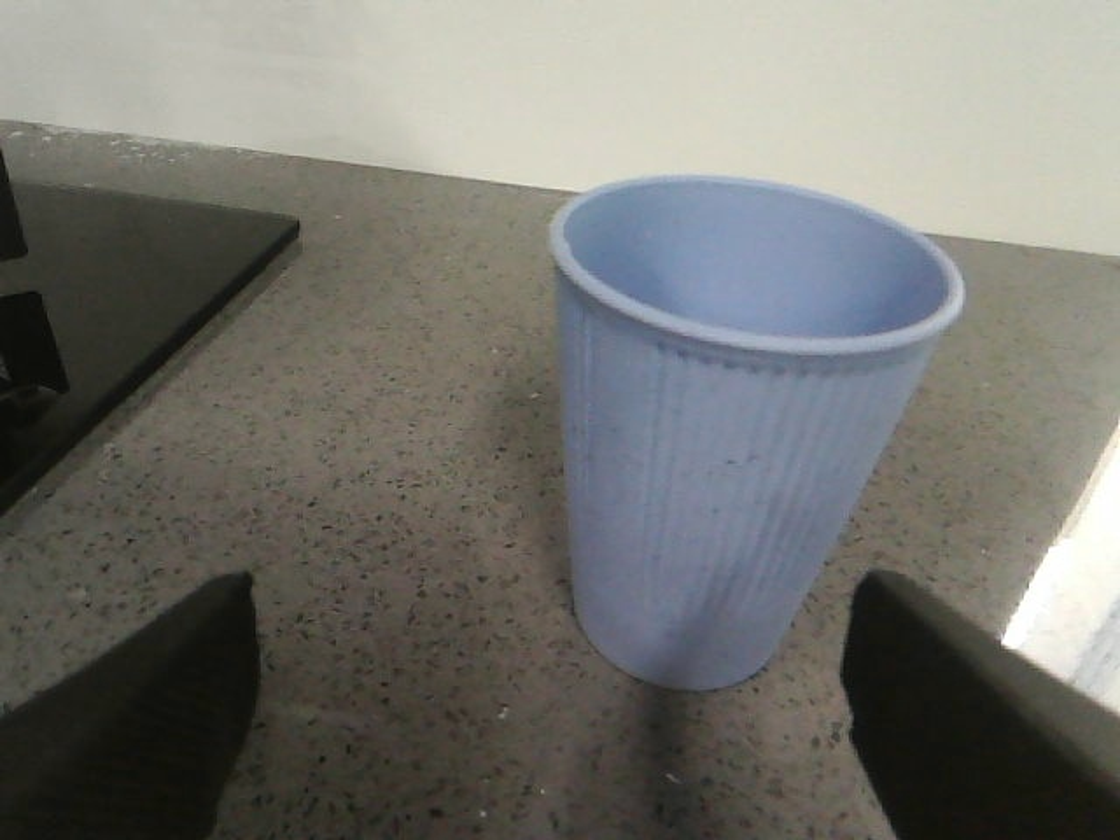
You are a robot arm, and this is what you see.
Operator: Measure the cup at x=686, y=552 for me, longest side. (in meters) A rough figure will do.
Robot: 0.11 meters
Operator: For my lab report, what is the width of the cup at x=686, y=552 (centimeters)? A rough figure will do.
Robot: 7 centimeters
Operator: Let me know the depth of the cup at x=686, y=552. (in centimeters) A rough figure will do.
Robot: 18 centimeters
